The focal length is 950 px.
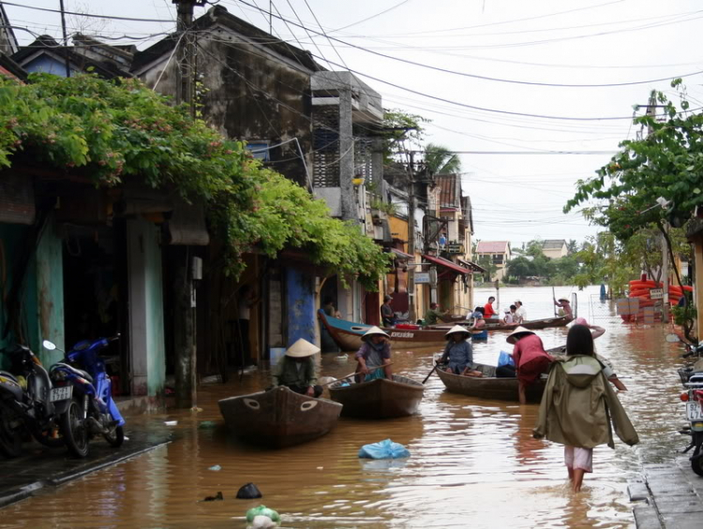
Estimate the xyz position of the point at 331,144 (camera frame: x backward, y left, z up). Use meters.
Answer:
(-29.25, 0.62, 3.70)

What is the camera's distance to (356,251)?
82.5 feet

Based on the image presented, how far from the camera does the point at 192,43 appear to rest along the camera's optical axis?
14.8m

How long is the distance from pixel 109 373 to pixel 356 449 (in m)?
5.15

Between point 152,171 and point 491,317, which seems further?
point 491,317

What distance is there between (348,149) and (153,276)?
15.2 metres

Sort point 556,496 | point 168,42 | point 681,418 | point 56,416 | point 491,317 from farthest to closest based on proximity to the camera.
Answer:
point 491,317, point 168,42, point 681,418, point 56,416, point 556,496

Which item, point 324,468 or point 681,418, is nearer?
point 324,468

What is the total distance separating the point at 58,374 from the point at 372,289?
58.5 feet

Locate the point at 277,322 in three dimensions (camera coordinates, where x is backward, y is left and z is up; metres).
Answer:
(-25.45, 1.98, -1.56)

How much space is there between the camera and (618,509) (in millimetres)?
7660

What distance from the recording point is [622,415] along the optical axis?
8164 mm

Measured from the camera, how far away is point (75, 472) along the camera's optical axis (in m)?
9.42

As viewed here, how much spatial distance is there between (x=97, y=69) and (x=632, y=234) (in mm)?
15192

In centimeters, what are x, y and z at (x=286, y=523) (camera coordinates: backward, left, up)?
(-743, 51, -203)

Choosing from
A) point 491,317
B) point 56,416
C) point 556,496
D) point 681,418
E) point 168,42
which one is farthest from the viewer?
point 491,317

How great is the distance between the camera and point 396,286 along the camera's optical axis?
38.0 m

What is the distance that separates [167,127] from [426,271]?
38170mm

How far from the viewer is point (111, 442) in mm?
10906

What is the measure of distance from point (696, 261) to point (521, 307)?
19.2 meters

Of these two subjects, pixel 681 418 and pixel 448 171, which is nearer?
pixel 681 418

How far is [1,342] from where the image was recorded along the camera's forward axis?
11562 mm

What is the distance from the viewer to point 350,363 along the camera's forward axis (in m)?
25.4
